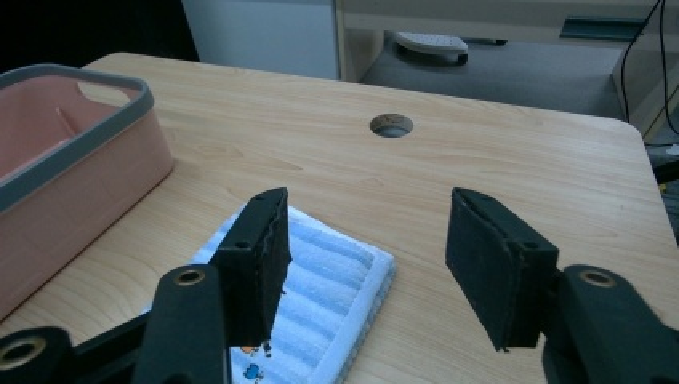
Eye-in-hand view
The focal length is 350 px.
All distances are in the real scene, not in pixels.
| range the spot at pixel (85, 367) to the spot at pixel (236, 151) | 13.4 in |
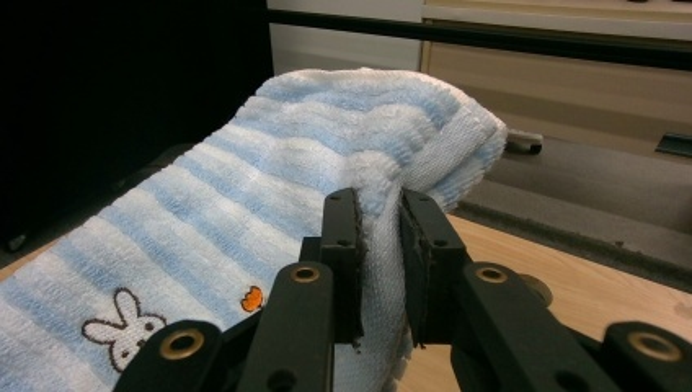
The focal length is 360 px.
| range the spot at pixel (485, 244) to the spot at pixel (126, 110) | 54.3 in |
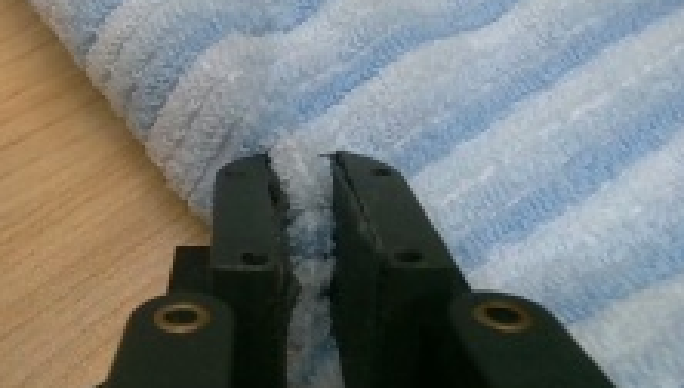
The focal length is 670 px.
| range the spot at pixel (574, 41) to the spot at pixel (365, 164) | 2.1 in |
